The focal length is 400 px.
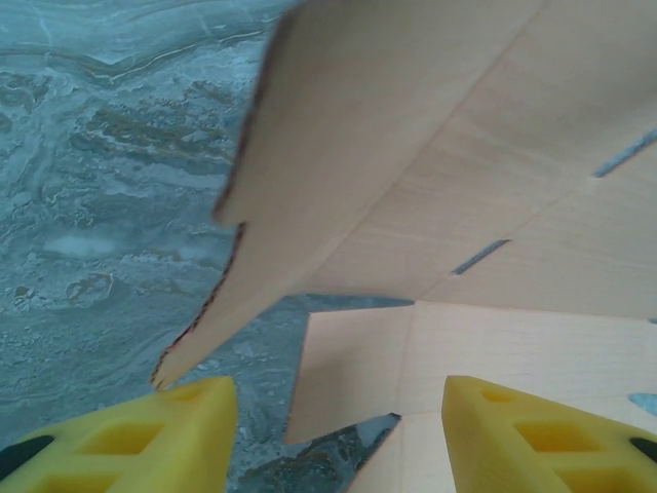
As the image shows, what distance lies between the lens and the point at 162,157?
0.818 ft

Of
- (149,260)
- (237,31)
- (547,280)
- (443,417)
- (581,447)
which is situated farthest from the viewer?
(237,31)

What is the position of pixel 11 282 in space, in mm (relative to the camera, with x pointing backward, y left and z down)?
(-197, 159, 18)

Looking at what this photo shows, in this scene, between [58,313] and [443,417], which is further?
[58,313]

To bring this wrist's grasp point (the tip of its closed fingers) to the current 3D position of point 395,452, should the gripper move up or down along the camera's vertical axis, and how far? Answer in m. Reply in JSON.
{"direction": "down", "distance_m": 0.030}

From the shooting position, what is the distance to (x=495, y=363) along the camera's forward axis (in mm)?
149

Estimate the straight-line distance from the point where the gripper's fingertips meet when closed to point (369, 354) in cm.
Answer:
2.4

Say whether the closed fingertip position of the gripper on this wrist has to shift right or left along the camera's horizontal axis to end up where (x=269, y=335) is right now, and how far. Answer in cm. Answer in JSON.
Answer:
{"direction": "left", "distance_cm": 3.5}

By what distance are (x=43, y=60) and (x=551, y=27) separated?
32.0 centimetres

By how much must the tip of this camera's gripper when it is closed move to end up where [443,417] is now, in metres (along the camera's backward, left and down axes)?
(0.000, -0.024, 0.004)

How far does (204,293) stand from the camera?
0.216 meters

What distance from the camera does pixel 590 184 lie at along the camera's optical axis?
0.086 m

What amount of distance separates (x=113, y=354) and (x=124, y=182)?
0.101m

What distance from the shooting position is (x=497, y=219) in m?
0.093

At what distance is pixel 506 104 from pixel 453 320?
0.290 ft

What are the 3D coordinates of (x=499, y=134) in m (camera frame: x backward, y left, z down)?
(-0.069, -0.029, -0.019)

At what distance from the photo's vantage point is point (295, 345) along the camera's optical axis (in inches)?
8.43

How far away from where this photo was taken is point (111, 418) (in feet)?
0.230

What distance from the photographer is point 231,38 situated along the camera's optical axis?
312mm

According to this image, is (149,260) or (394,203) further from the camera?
(149,260)

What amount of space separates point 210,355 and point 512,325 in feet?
0.464

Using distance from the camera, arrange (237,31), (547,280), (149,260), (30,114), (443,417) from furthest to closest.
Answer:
1. (237,31)
2. (30,114)
3. (149,260)
4. (547,280)
5. (443,417)

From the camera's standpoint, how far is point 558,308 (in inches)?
6.24

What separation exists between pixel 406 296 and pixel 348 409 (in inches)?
1.47

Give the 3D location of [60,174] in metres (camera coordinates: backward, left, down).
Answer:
(-0.230, 0.157, -0.042)

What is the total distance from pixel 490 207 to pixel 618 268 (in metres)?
0.074
